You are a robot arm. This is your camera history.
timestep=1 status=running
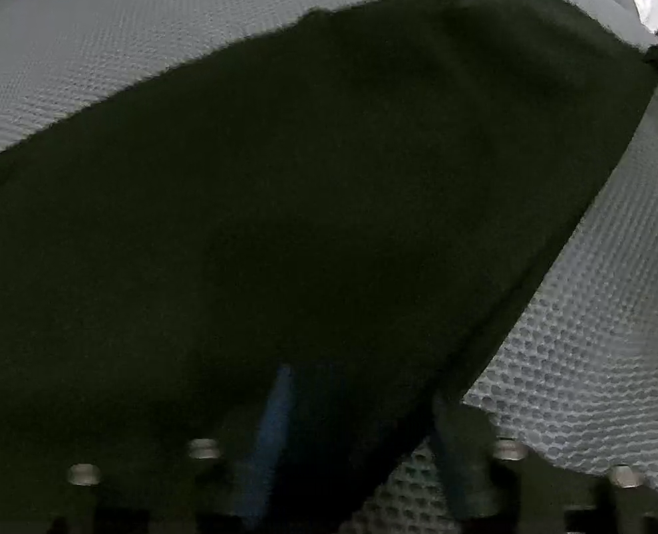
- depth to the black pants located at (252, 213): 152 millimeters.
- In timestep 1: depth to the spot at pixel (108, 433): 114 millimeters.
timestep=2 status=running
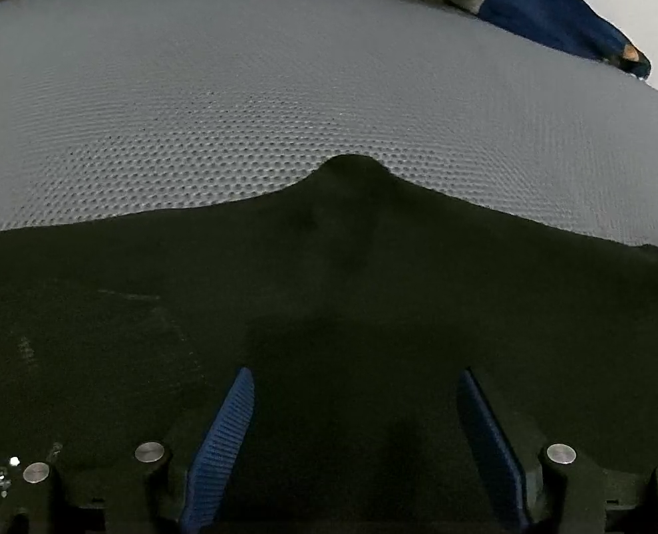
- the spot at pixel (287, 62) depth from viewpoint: 279 millimeters.
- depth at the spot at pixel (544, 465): 72 millimeters.
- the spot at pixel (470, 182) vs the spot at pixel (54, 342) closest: The spot at pixel (54, 342).
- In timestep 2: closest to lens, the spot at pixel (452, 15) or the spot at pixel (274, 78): The spot at pixel (274, 78).
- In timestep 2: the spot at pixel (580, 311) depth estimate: 193 millimeters.
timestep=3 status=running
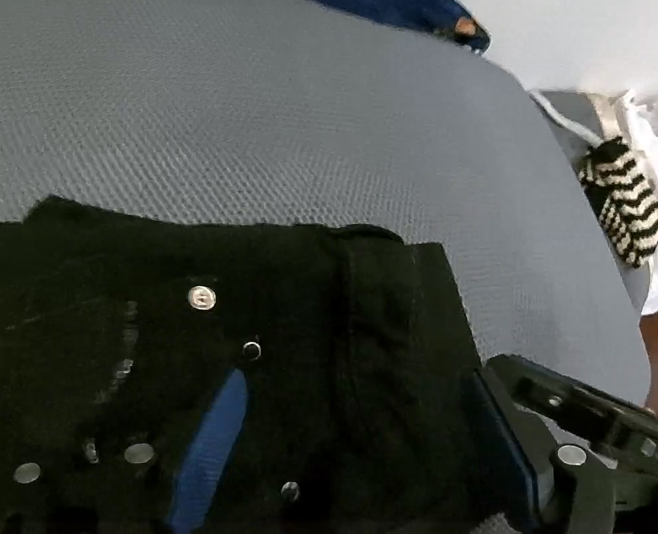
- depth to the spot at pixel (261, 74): 313 millimeters.
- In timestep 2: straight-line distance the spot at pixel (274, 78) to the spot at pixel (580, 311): 247 millimeters.
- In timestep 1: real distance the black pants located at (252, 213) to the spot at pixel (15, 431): 124 millimeters.
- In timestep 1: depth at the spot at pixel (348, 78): 192 millimeters.
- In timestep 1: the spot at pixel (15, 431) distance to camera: 107 millimeters.
